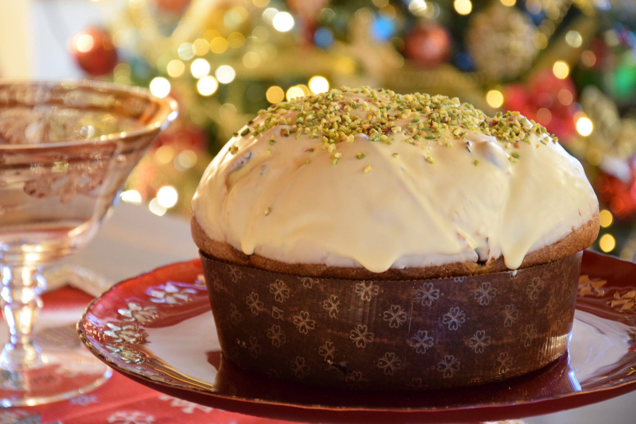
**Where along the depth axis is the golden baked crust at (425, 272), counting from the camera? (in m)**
0.549 metres.

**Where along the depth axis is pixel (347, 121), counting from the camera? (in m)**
0.601 metres.

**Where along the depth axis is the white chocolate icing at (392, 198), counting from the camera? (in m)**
0.550 metres.

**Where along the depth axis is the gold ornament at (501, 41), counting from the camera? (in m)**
1.426 metres.

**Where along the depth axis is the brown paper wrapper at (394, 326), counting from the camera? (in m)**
0.545 metres.

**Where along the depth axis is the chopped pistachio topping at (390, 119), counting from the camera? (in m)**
0.603 metres.

